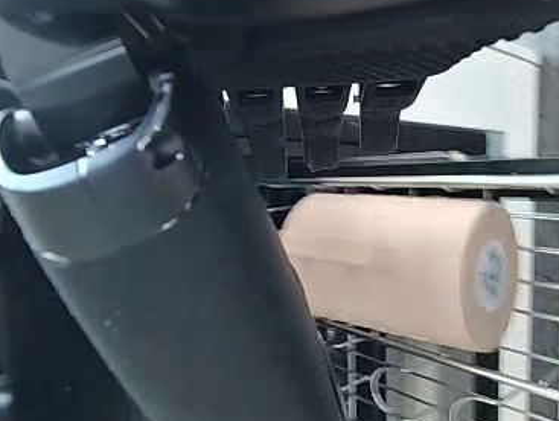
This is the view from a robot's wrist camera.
- i need the depth for the surface at (235, 334)
(1) 4 in
(2) 3 in
- (2) 3 in
- Which one is more in the foreground, the surface at (57, 134) or the surface at (506, 48)?
(1) the surface at (506, 48)
(2) the surface at (57, 134)
- (2) the surface at (57, 134)
- Is the surface at (450, 107) or the surface at (143, 58) the nearer one?
(1) the surface at (450, 107)
(2) the surface at (143, 58)
- (2) the surface at (143, 58)
- Give me the depth of the surface at (401, 0).
(1) 2 in
(2) 1 in
- (1) 2 in
- camera to the surface at (60, 121) distance pls
(1) 4 in
(2) 8 in
(3) 2 in
- (3) 2 in
- The surface at (57, 134) from the surface at (450, 107), distance?
(1) 19 in
(2) 39 in
- (1) 19 in
- how far away is the surface at (235, 334) from the surface at (506, 48)
(1) 24 in
(2) 44 in
(3) 82 in
(4) 13 in
- (1) 24 in
